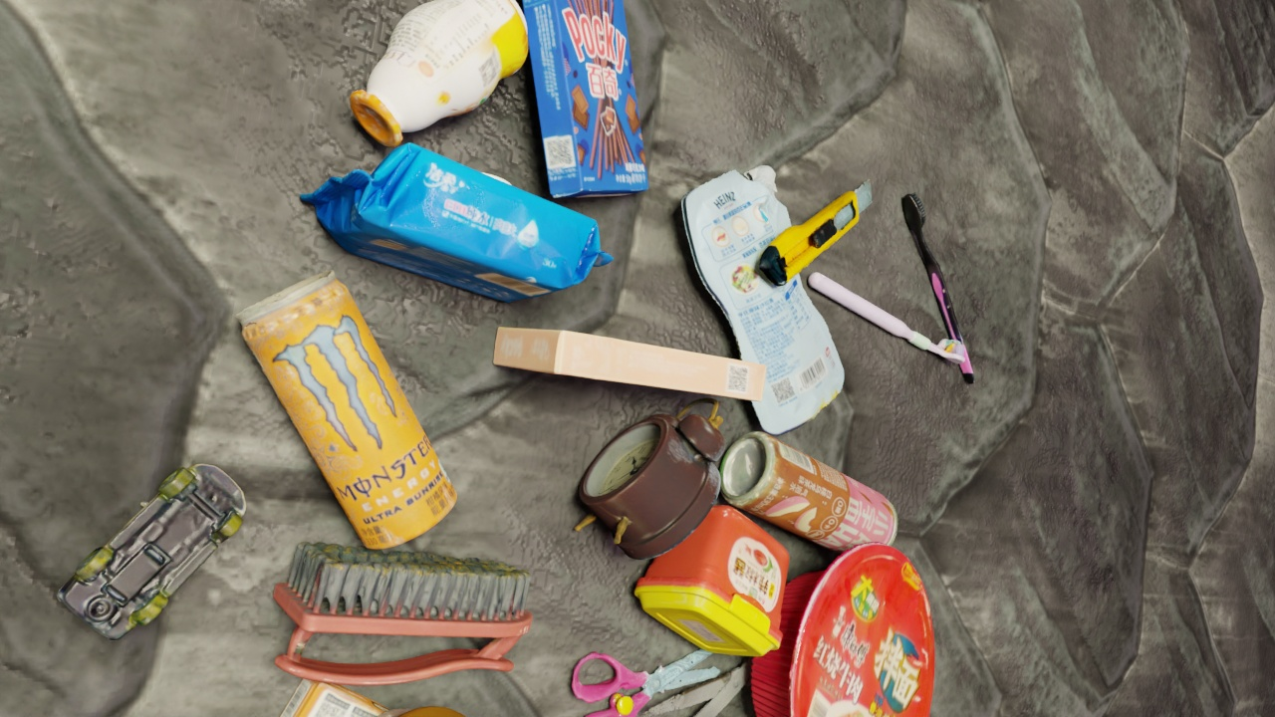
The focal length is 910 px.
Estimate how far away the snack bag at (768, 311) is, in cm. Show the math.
Edges: (718, 176), (807, 422)
Actual span parallel to the image plane: about 19.3 cm
Span in the image = sqrt((807 - 718)^2 + (422 - 176)^2) = 262 px
Distance from the camera = focal length * actual span / span in the image = 910 * 19.3 / 262 = 67.0 cm
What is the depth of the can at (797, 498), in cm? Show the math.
Edges: (723, 455), (893, 540)
Actual span parallel to the image plane: about 14.4 cm
Span in the image = sqrt((893 - 723)^2 + (540 - 455)^2) = 190 px
Distance from the camera = focal length * actual span / span in the image = 910 * 14.4 / 190 = 69.0 cm
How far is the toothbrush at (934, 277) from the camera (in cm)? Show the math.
Edges: (908, 193), (964, 380)
Actual span parallel to the image plane: about 17.4 cm
Span in the image = sqrt((964 - 908)^2 + (380 - 193)^2) = 195 px
Distance from the camera = focal length * actual span / span in the image = 910 * 17.4 / 195 = 81.2 cm
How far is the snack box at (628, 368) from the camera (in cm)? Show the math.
Edges: (494, 344), (765, 380)
Actual span parallel to the image plane: about 17.4 cm
Span in the image = sqrt((765 - 494)^2 + (380 - 344)^2) = 273 px
Distance from the camera = focal length * actual span / span in the image = 910 * 17.4 / 273 = 58.0 cm
